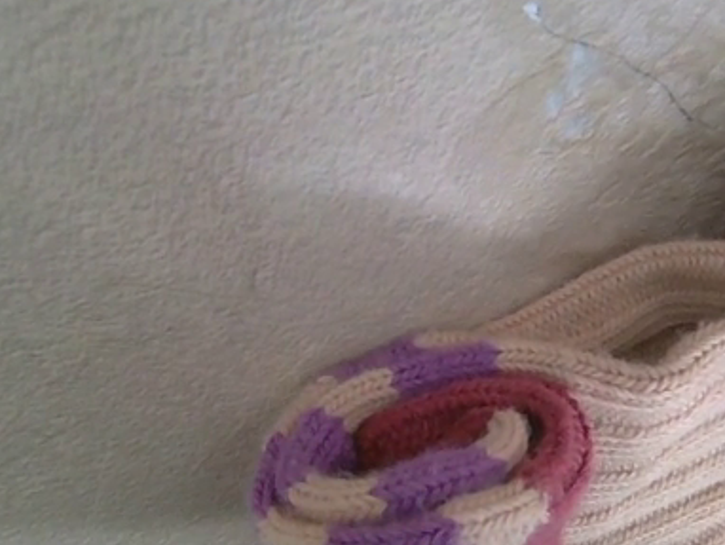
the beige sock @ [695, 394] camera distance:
4in
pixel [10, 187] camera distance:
3in
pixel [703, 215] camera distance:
4in
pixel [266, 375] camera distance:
3in
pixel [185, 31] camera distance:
3in
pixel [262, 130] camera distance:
3in
